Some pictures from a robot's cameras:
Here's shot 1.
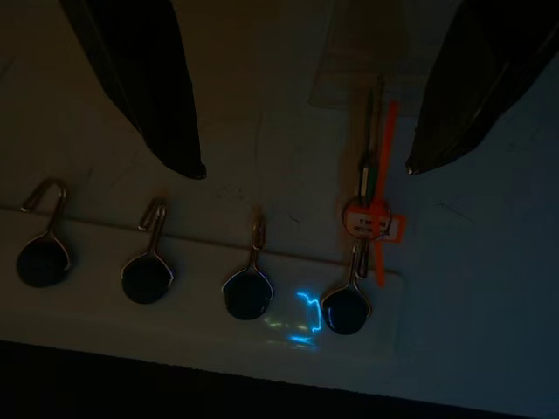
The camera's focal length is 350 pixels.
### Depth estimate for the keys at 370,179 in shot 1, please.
As far as I can tell, the keys at 370,179 in shot 1 is 5.9 in from the camera.

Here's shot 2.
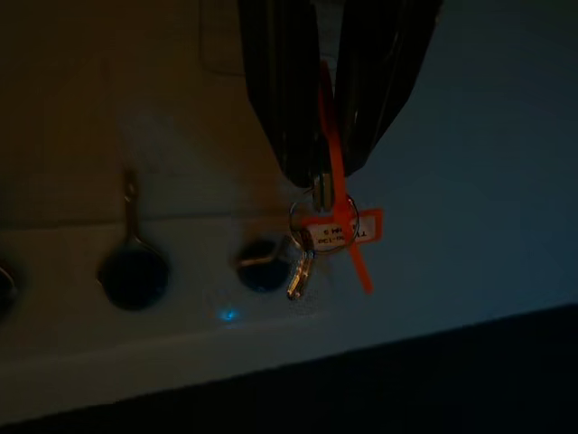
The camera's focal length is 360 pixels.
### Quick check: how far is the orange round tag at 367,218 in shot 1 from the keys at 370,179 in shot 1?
A straight line from the orange round tag at 367,218 in shot 1 to the keys at 370,179 in shot 1 would be 0.7 in long.

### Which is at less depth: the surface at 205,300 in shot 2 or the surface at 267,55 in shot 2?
In the depth comparison of the surface at 205,300 in shot 2 and the surface at 267,55 in shot 2, the closer one is the surface at 267,55 in shot 2.

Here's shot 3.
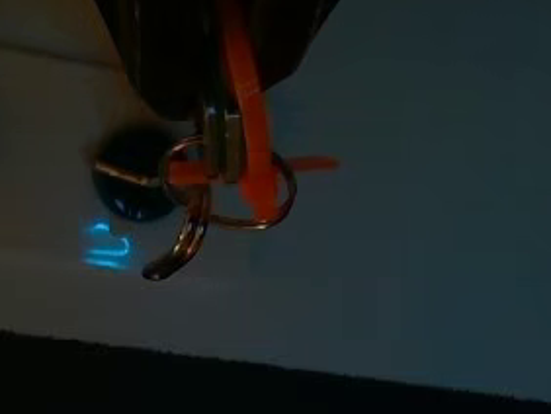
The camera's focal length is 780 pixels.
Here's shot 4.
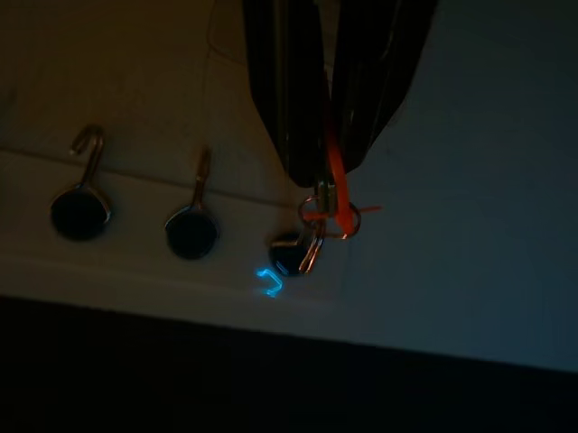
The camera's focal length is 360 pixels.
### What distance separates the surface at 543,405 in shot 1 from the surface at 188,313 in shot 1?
The straight-line distance between the surface at 543,405 in shot 1 and the surface at 188,313 in shot 1 is 6.7 in.

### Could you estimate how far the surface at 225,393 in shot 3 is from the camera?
The camera is separated from the surface at 225,393 in shot 3 by 7.8 in.

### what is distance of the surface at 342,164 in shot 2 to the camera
The surface at 342,164 in shot 2 sits 3.5 in from the camera.

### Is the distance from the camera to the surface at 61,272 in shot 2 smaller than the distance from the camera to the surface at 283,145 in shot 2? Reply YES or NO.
NO

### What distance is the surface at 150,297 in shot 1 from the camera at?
The z-distance from the camera to the surface at 150,297 in shot 1 is 6.1 in.

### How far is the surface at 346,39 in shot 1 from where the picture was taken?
The camera is separated from the surface at 346,39 in shot 1 by 6.0 in.

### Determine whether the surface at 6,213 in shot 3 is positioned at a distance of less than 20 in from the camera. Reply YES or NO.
YES

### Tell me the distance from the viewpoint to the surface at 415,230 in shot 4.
The distance between the camera and the surface at 415,230 in shot 4 comes out to 7.7 in.

